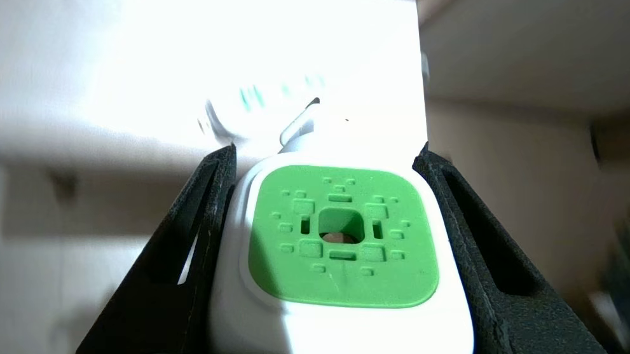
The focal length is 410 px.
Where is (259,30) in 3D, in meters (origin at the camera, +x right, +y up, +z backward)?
(-0.059, 0.154, -0.433)

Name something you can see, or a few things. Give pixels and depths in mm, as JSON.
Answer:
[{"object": "power strip", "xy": [263, 102], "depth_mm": 411}]

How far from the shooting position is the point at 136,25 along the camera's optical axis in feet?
1.27

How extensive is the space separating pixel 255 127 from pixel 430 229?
316 millimetres

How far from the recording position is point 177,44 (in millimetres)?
396

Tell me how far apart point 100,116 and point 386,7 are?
13.69 inches

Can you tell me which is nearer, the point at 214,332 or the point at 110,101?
the point at 214,332

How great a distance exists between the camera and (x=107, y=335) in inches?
2.76

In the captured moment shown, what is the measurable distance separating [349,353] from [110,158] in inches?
13.14

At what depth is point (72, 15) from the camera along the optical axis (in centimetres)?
36.5

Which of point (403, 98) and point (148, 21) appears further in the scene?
point (403, 98)

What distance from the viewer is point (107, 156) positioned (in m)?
0.35

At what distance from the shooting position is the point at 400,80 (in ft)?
1.60

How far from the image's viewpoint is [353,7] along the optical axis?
19.15 inches

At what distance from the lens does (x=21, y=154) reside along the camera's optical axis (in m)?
0.32

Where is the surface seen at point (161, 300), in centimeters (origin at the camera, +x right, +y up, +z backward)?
(-3.0, -2.4, -7.8)

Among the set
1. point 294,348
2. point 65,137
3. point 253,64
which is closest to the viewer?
point 294,348

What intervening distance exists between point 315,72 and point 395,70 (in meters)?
0.10
